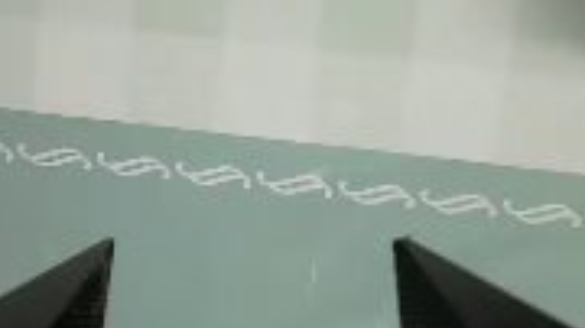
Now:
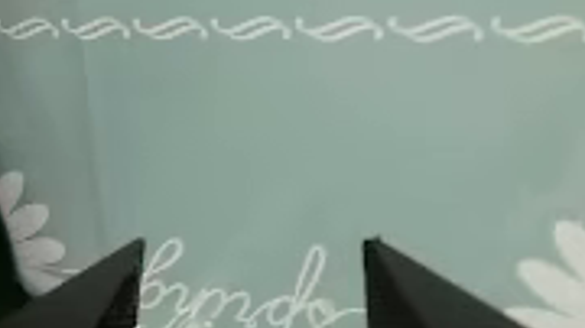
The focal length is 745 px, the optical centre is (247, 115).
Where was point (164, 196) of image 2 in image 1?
hidden
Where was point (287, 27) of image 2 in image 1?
[169, 161]
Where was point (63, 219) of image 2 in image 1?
out of view
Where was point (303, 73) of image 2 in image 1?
[179, 201]
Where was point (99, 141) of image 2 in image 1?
out of view
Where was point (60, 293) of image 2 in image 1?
on the gripper
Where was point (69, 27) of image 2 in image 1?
out of view
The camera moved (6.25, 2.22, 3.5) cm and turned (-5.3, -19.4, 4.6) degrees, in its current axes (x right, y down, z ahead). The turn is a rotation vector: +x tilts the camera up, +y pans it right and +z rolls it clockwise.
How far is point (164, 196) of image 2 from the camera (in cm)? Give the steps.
In image 1: hidden, so can't triangulate
Depth by eye ~ 33.2 cm
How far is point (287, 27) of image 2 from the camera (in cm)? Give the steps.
In image 1: (169, 161)
Lens distortion: small
With the camera's turn undone = (169, 161) rotated by (5.3, 19.4, -4.6) degrees = (426, 88)
Disparity in x = 426 - 287 = 139 px
Pixels from centre = 426 - 247 = 179 px
Depth = (focal length * move right - pixels from centre * move ahead) / disparity = (745 * 6.25 - 179 * 3.5) / 139 = (4656.25 - 626.5) / 139 = 4029.75 / 139 = 29.0 cm
